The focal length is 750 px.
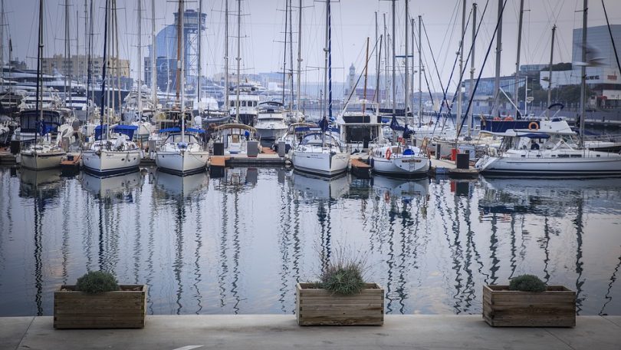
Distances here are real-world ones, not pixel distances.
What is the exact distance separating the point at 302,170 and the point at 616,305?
104 ft

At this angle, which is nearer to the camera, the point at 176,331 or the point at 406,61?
the point at 176,331

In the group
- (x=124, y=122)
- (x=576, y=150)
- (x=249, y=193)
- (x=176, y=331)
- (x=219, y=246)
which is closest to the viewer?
(x=176, y=331)

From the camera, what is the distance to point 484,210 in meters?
34.2

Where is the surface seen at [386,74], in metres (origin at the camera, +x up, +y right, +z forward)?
(10.09, 7.63, 74.81)

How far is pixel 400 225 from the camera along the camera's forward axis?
29.8 metres

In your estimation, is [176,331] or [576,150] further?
[576,150]

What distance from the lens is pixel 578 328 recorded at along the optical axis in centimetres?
1241

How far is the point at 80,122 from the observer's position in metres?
76.0

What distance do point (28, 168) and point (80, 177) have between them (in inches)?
193

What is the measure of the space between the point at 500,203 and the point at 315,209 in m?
9.50

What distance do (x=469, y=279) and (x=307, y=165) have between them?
2757 cm

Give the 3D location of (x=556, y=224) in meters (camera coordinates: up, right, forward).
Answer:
(-2.01, 9.99, 30.39)

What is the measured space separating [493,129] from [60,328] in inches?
1668

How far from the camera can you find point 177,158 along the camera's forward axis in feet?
151

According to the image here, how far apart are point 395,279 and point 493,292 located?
8.09 metres

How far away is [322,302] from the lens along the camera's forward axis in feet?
40.4

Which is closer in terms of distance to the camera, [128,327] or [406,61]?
[128,327]

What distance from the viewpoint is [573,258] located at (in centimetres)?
2353

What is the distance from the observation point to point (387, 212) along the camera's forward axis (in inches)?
1312

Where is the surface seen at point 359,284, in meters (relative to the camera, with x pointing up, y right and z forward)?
(-1.80, 0.80, 12.34)

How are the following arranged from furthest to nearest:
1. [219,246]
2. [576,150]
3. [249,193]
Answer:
[576,150], [249,193], [219,246]

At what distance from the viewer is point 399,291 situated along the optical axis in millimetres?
18828
